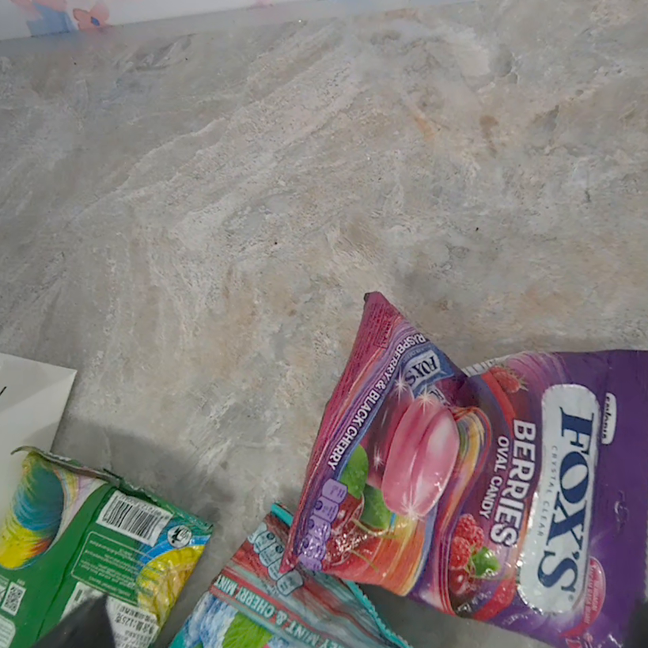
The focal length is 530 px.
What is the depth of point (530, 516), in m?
0.23
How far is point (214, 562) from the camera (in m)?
0.29
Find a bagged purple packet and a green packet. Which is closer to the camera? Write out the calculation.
Bagged purple packet: at (479, 479), depth ≈ 22.9 cm
Green packet: at (89, 538), depth ≈ 27.4 cm
Comparison: 22.9 < 27.4
Answer: bagged purple packet
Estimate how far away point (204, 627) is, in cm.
25.5
